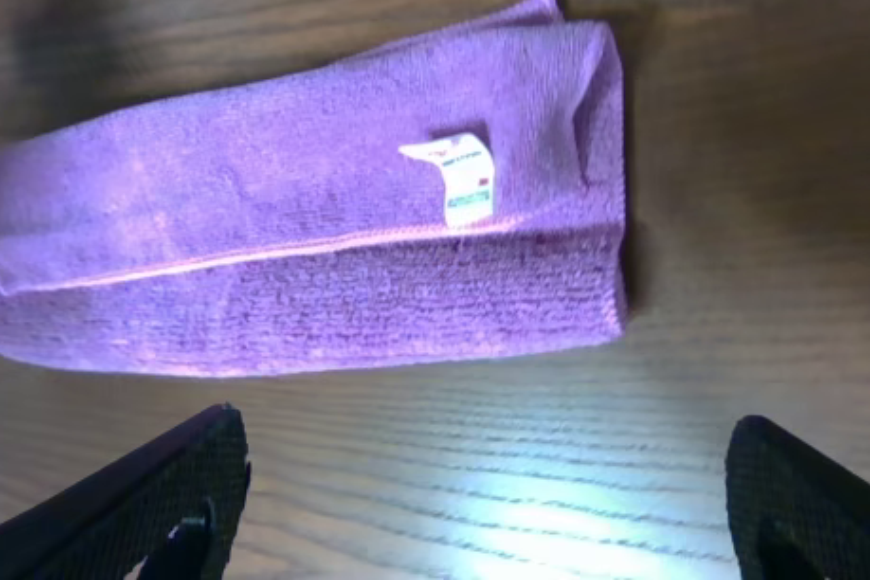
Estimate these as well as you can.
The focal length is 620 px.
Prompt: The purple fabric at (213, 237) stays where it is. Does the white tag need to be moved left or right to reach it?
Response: Left

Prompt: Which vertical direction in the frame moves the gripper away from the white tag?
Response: Down

